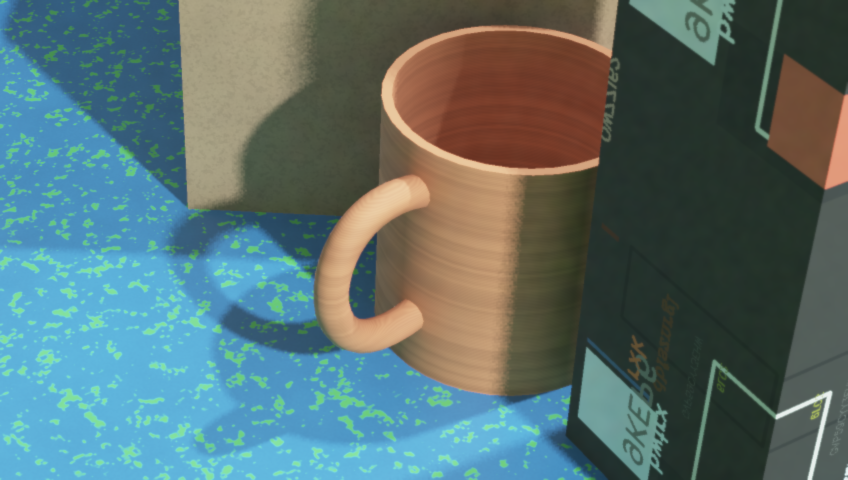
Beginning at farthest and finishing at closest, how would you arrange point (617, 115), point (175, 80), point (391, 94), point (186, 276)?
point (175, 80), point (186, 276), point (391, 94), point (617, 115)

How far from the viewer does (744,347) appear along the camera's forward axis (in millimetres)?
448

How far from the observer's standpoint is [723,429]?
1.530 feet

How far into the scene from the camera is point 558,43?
1.844 feet

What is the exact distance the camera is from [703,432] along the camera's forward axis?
475mm

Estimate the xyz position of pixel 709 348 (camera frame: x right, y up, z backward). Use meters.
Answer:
(0.071, -0.027, -0.461)

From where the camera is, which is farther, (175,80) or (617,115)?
(175,80)

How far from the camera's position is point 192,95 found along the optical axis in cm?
59.1

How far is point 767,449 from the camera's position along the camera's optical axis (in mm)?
453

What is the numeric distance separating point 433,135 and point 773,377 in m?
0.170

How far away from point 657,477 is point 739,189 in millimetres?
104

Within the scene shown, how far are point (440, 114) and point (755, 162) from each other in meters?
0.168

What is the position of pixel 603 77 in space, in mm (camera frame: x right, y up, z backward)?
(54, 49, -558)

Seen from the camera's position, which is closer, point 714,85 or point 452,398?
point 714,85

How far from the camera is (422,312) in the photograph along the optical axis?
0.544 m

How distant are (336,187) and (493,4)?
86 mm

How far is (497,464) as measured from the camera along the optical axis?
1.731 ft

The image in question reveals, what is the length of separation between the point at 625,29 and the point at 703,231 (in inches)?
2.07

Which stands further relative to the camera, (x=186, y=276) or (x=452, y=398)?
(x=186, y=276)

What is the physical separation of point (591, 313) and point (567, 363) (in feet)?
0.159

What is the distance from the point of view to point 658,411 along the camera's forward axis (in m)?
0.490

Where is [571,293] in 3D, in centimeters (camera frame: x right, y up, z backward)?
(4.2, -1.5, -53.2)

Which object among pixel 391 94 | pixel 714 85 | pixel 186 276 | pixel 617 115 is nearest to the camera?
pixel 714 85
